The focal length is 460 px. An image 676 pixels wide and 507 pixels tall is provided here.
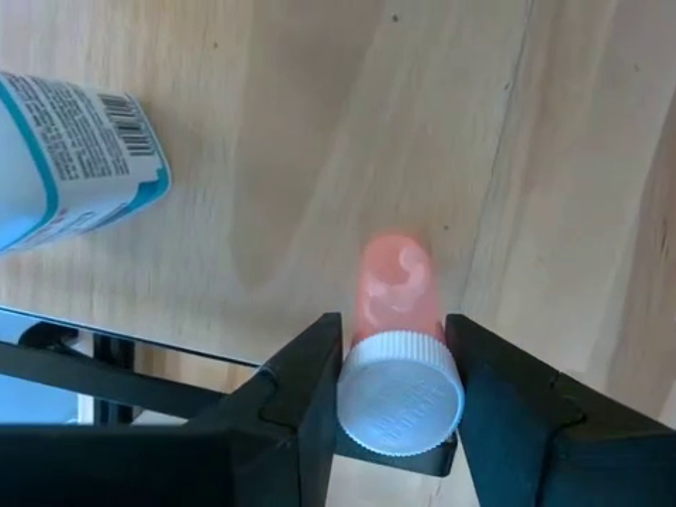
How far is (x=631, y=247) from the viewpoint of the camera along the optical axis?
272 millimetres

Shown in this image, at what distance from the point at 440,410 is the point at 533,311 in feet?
0.772

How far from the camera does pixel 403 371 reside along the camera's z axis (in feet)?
0.272

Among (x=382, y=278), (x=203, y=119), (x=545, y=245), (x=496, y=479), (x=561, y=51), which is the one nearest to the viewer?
(x=496, y=479)

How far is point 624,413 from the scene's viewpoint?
0.060m

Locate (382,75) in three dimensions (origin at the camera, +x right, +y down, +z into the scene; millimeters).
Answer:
(13, -53, 135)

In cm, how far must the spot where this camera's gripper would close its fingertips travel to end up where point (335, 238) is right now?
5.0

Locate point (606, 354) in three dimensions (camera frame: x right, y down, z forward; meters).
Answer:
(0.177, 0.066, 0.291)

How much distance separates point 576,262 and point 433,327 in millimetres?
225

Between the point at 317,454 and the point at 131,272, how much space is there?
120 millimetres

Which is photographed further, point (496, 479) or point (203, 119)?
point (203, 119)

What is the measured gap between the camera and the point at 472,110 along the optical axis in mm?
133

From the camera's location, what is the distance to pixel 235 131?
0.146m

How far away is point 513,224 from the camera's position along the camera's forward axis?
28.1 centimetres

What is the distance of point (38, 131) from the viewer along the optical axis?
102 mm

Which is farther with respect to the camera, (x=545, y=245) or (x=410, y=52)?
(x=545, y=245)

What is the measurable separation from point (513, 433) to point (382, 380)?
0.025 m

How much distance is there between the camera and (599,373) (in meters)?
0.295

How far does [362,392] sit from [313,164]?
8.2 centimetres

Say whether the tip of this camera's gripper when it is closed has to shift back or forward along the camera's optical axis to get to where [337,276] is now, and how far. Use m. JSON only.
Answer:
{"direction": "forward", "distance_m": 0.044}

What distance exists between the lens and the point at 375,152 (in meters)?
0.140

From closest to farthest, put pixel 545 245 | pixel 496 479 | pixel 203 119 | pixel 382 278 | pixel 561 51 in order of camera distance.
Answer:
pixel 496 479 < pixel 382 278 < pixel 203 119 < pixel 561 51 < pixel 545 245

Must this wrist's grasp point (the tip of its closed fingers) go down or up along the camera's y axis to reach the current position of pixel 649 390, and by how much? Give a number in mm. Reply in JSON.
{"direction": "down", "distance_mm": 72}

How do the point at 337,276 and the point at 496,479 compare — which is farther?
the point at 337,276

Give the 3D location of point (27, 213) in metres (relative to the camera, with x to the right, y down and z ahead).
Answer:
(-0.066, -0.009, 0.099)

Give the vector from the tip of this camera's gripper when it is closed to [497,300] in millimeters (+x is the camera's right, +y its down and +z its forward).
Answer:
(90, 11, 186)

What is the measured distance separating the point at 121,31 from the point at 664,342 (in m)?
0.335
